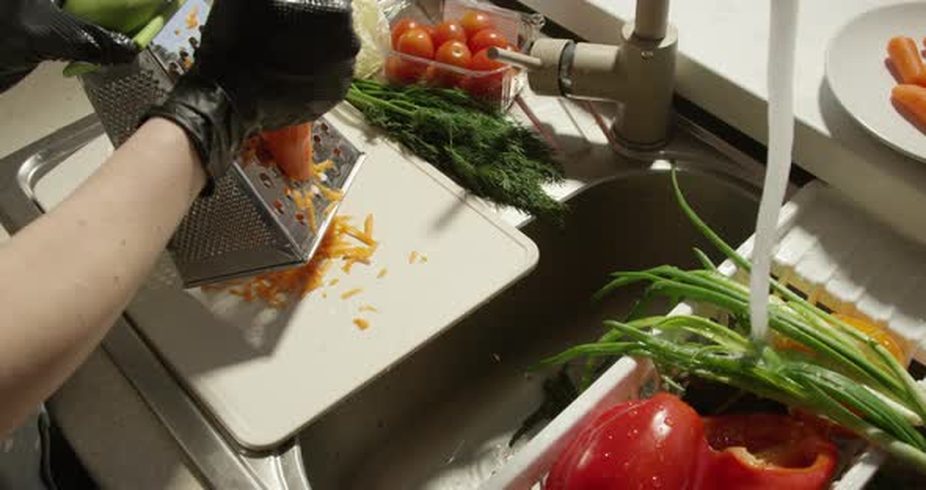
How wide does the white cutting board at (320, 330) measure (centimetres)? 30.7cm
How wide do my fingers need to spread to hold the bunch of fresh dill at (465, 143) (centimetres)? 7.7cm
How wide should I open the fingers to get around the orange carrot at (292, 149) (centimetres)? 3.7cm
